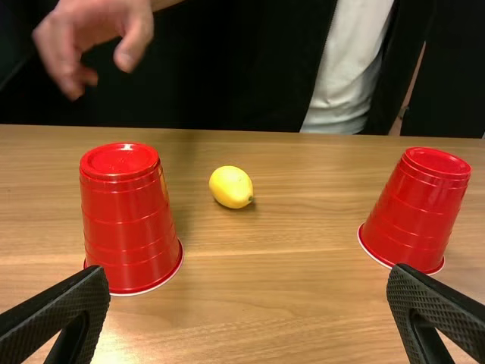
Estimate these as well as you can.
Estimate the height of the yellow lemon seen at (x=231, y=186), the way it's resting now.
4.7 centimetres
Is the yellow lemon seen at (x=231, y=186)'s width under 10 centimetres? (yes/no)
yes
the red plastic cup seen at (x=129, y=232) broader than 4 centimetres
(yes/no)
yes
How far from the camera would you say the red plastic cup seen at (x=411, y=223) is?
28.1 centimetres
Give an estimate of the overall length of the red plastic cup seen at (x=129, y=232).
13.5 centimetres
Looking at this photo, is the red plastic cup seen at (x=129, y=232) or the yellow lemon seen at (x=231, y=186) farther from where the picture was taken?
the yellow lemon
